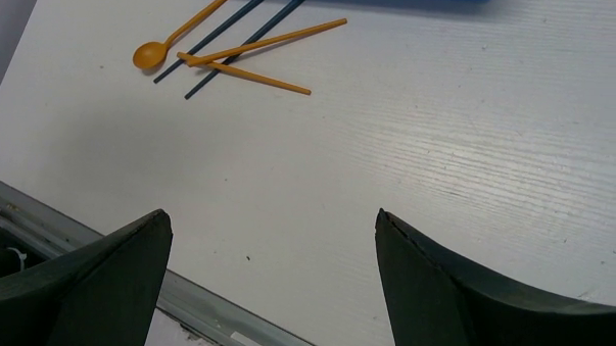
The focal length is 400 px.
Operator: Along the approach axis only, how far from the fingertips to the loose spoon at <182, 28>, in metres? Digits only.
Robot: 0.378
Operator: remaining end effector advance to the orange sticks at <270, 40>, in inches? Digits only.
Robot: 11.9
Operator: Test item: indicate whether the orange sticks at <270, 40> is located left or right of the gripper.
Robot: left
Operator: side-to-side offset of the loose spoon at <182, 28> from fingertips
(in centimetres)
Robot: left by 13.1
